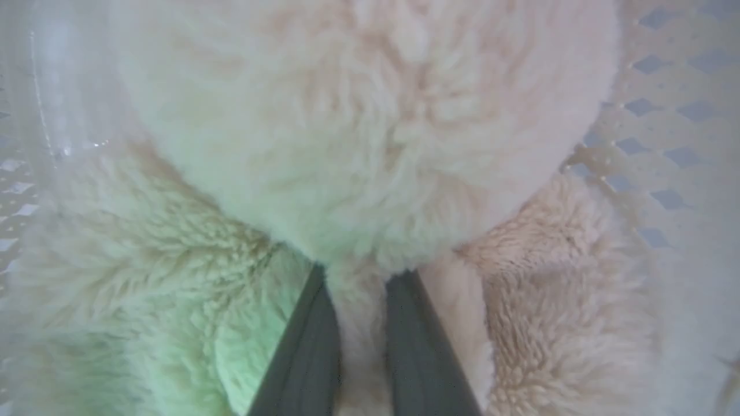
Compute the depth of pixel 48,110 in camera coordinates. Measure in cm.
14.3cm.
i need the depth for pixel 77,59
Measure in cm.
13.7cm.
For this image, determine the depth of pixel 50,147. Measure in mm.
147mm.
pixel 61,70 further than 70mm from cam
Yes.
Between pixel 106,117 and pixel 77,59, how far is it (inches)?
1.2in.
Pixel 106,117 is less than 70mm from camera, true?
No.
